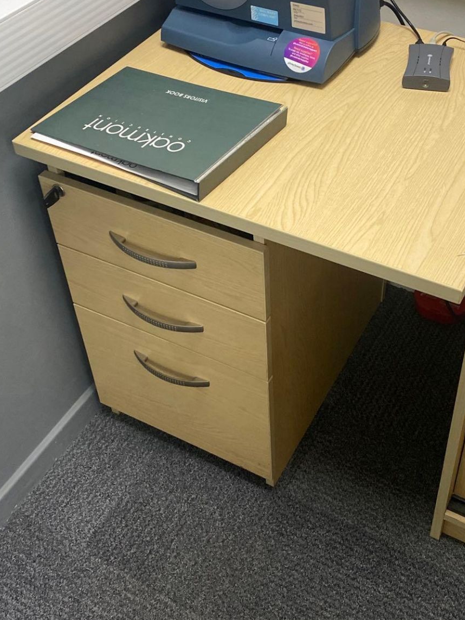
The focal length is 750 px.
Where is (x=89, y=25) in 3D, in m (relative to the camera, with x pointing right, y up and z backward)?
(-0.24, 0.48, -1.25)

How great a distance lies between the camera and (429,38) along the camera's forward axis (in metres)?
1.40

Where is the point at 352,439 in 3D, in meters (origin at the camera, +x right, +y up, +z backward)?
(0.26, -0.28, -1.63)

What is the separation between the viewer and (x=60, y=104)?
131 centimetres

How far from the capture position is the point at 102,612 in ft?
4.66

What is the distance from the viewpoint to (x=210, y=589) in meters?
1.43

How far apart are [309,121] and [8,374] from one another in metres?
0.73

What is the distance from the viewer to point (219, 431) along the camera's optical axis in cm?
149

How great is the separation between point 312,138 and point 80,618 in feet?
3.12

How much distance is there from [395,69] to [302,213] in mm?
448

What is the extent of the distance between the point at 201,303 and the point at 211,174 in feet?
0.92

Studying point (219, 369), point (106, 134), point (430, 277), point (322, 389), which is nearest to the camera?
point (430, 277)

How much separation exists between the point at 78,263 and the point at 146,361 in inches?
9.3

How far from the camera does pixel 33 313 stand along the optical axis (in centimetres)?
144

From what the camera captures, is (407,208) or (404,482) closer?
(407,208)

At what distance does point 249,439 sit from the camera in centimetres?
145

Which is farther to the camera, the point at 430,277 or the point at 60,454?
the point at 60,454

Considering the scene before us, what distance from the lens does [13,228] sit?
1316mm

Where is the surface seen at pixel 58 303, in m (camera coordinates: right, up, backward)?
(-0.34, 0.02, -1.50)

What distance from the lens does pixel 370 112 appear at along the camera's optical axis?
1.21 meters

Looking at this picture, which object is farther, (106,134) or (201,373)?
(201,373)

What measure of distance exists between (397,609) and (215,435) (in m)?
0.46

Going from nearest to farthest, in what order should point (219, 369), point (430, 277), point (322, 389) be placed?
point (430, 277), point (219, 369), point (322, 389)
